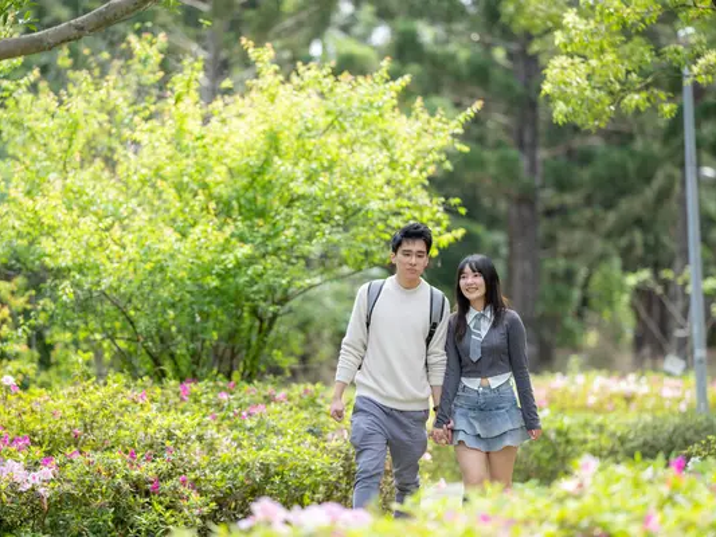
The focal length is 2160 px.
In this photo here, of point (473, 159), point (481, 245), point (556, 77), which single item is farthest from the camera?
point (481, 245)

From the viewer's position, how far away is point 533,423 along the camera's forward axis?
38.7 feet

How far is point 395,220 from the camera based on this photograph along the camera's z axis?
19674 mm

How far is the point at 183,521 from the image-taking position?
11784 millimetres

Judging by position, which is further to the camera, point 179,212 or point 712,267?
point 712,267

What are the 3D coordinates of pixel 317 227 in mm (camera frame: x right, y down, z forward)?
(-365, -371, 19592)

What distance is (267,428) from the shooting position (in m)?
15.0

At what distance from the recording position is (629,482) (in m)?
6.92

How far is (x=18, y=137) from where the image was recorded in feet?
76.9

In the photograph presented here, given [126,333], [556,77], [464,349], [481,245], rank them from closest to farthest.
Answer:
[464,349] < [556,77] < [126,333] < [481,245]

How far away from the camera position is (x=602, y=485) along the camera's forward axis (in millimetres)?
6766

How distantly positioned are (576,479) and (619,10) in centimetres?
920

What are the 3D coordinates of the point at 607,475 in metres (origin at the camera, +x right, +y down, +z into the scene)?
(0.82, 0.68, 7.07)

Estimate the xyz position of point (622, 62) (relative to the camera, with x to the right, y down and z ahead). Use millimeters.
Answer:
(2102, -1638, 17199)

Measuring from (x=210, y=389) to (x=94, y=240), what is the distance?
2.18 meters

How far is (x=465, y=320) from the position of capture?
12050 mm

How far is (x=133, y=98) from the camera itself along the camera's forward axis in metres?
25.4

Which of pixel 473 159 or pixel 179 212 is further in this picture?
pixel 473 159

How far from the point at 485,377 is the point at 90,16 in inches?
116

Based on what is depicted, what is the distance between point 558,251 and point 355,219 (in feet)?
160

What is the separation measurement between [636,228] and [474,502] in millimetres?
58493

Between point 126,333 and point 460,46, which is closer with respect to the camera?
point 126,333

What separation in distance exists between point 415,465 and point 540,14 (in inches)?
481
